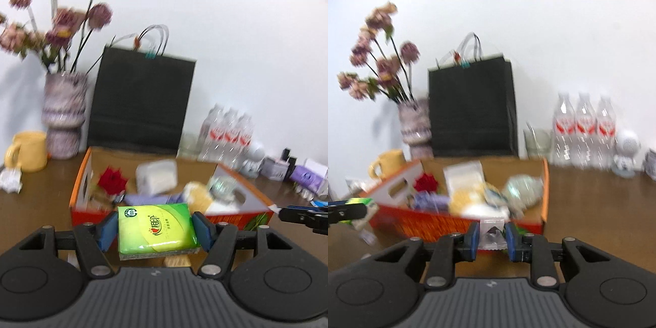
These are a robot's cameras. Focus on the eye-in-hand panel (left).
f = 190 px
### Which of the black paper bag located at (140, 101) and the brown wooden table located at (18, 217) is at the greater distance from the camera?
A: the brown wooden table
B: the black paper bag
B

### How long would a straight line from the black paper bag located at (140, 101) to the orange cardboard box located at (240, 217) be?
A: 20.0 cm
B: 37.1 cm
B

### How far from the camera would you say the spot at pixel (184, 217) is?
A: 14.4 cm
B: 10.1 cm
A

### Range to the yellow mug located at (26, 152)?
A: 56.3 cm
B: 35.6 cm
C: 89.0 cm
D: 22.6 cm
B

